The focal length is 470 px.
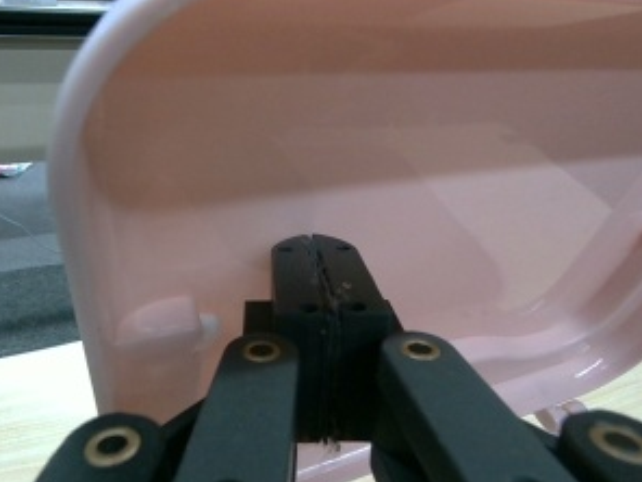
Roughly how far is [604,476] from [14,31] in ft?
3.128

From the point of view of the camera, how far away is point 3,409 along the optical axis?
1.003ft

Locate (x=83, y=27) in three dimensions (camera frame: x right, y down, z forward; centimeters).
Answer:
(-42.1, -38.0, 79.3)

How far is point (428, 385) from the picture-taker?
64 millimetres

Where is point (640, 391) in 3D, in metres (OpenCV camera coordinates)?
(0.265, 0.126, 0.419)

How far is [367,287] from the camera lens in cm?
9.0

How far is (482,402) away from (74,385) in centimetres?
35.1

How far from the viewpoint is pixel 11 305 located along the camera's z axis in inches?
48.37

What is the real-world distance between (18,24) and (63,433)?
741 millimetres

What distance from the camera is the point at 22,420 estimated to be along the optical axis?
302 millimetres

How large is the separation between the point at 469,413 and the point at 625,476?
0.053 ft

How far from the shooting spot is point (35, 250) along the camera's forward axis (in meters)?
1.451

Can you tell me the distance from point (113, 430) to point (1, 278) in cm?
156.7

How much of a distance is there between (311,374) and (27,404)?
1.061 ft

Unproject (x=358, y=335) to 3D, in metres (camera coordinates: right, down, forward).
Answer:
(0.006, 0.016, 0.081)

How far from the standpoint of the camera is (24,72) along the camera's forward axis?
115.5 centimetres

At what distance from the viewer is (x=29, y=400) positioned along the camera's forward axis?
0.316m

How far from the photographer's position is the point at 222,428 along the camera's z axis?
55 mm
